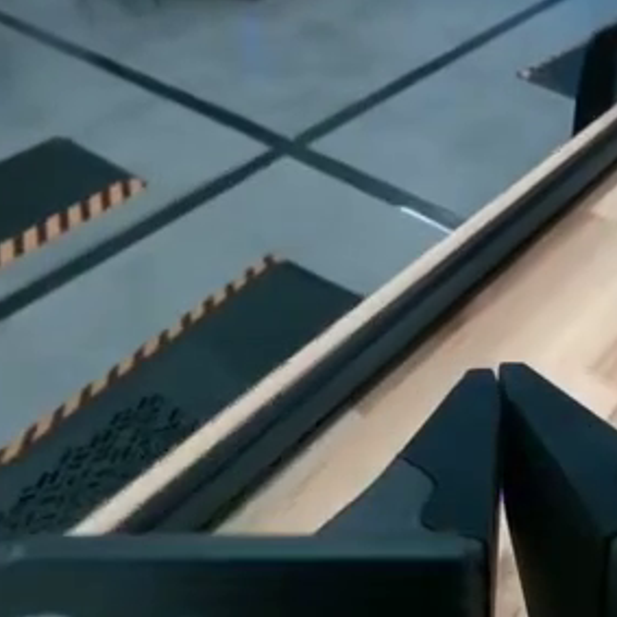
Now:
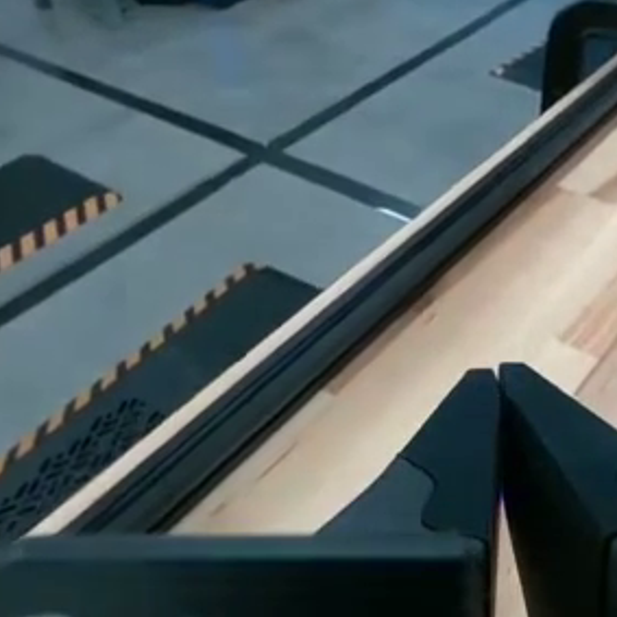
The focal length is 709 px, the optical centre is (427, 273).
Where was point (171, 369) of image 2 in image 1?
[191, 363]
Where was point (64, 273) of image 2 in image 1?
[88, 257]
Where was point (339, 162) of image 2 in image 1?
[363, 159]
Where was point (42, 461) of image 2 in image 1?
[63, 451]
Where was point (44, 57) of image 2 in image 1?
[76, 41]
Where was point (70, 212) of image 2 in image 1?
[95, 196]
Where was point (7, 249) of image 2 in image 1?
[32, 230]
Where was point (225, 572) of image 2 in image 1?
on the gripper
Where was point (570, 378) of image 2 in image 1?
[597, 412]
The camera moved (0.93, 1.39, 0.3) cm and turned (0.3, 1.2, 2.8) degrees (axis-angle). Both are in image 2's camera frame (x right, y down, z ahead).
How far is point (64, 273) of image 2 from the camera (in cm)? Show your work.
In image 1: (88, 257)
Lens distortion: small
Corrected for the turn = (88, 257) rotated by (-0.3, -1.2, -2.8) degrees = (69, 278)
Shift in x = 69 - 64 = 5 px, too small to triangulate
Depth ≈ 179.0 cm
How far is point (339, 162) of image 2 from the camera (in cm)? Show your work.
In image 1: (363, 159)
Lens distortion: small
Corrected for the turn = (363, 159) rotated by (-0.3, -1.2, -2.8) degrees = (343, 166)
Shift in x = 343 - 339 = 4 px, too small to triangulate
Depth ≈ 214.1 cm
